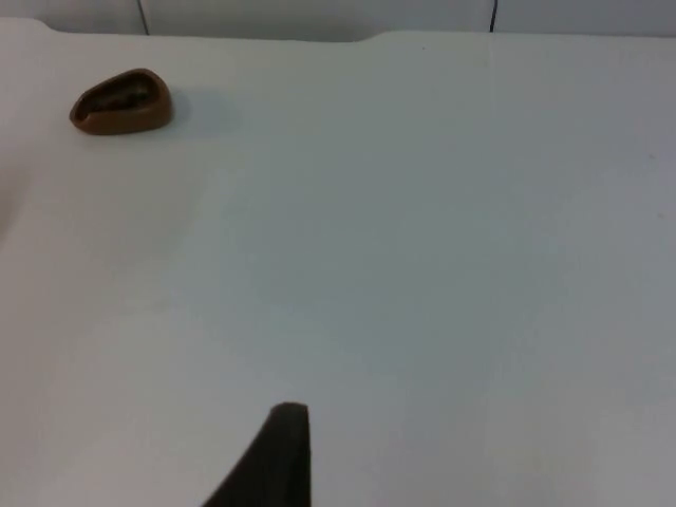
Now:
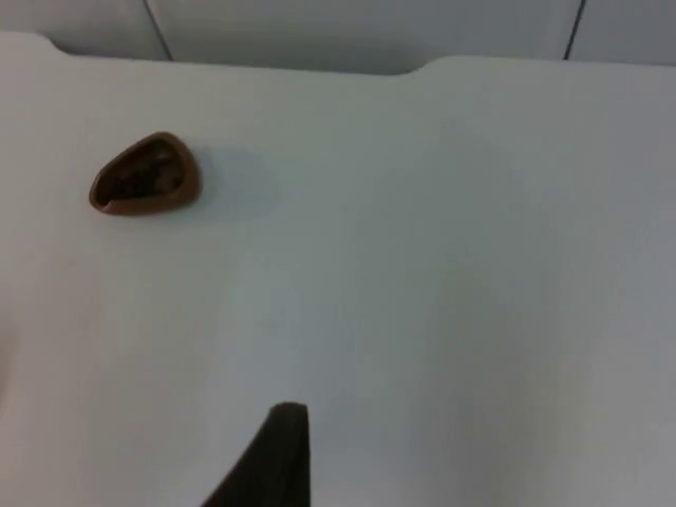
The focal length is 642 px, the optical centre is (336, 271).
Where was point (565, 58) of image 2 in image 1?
[491, 31]
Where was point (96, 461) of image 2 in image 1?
[57, 309]
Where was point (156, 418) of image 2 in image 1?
[121, 276]
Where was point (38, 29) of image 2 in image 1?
[34, 16]
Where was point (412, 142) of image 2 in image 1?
[363, 86]
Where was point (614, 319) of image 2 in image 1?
[545, 194]
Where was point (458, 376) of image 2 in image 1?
[409, 237]
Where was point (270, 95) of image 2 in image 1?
[239, 59]
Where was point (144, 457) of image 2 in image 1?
[106, 305]
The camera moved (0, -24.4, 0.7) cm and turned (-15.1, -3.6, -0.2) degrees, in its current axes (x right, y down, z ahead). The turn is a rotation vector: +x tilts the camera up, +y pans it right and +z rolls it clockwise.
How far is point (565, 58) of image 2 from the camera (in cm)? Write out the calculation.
Match in image 1: (491, 31)
Lens distortion: small
Corrected for the turn = (491, 31) rotated by (15.1, 3.6, 0.2) degrees = (564, -195)
Parallax in y = -195 - 58 = -253 px
Pixels from centre = -195 - 271 = -466 px
Depth = (focal length * move down - pixels from centre * move ahead) / parallax = (642 * (-24.4) - (-466) * 0.7) / (-253) = (-15664.8 - (-326.2)) / (-253) = -15338.6 / (-253) = 60.6 cm
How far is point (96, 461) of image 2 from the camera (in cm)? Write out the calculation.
Match in image 1: (57, 309)
Lens distortion: small
Corrected for the turn = (57, 309) rotated by (15.1, 3.6, 0.2) degrees = (99, 138)
Parallax in y = 138 - 461 = -323 px
Pixels from centre = 138 - 271 = -133 px
Depth = (focal length * move down - pixels from centre * move ahead) / parallax = (642 * (-24.4) - (-133) * 0.7) / (-323) = (-15664.8 - (-93.1)) / (-323) = -15571.7 / (-323) = 48.2 cm
